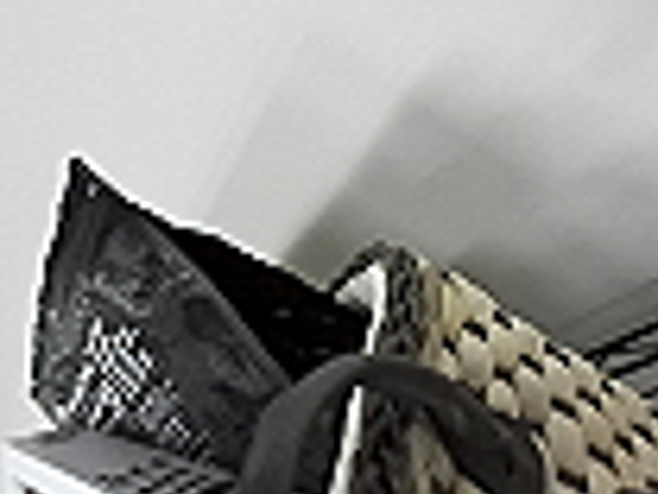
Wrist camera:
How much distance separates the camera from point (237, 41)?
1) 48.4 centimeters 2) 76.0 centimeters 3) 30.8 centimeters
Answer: 3
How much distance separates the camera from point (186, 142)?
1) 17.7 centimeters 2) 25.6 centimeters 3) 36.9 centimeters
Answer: 3
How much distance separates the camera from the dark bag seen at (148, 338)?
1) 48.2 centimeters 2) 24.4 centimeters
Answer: 2
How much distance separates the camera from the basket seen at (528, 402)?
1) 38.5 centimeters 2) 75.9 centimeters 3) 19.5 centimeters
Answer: 3
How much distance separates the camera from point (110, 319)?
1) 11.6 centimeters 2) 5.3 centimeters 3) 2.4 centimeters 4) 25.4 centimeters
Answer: 4
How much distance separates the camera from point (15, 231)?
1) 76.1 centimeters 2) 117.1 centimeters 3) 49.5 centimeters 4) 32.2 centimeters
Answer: 3
